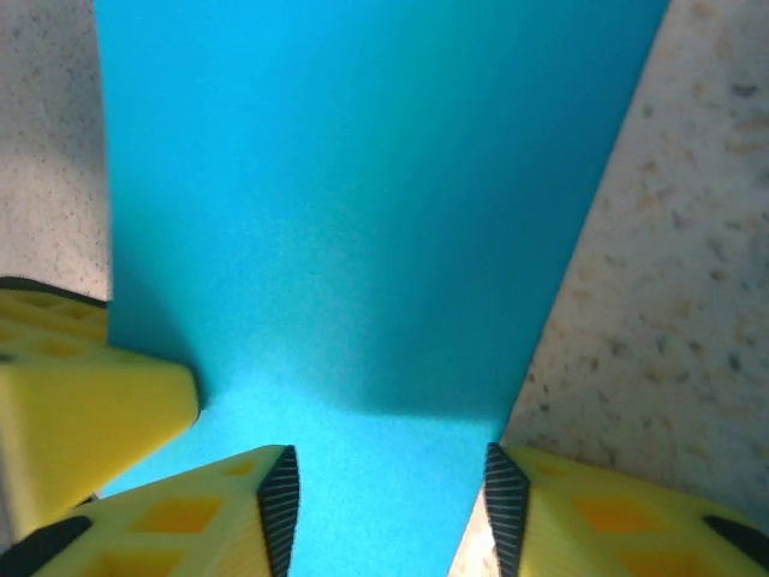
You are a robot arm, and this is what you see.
Does the hand's line of travel pass the cyan-blue paper sheet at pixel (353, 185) at a distance of 4 cm or less? Yes or no? Answer: No.
Would a 4 cm advance of the TCP along its approach vector fall short of the cyan-blue paper sheet? Yes or no? Answer: No.
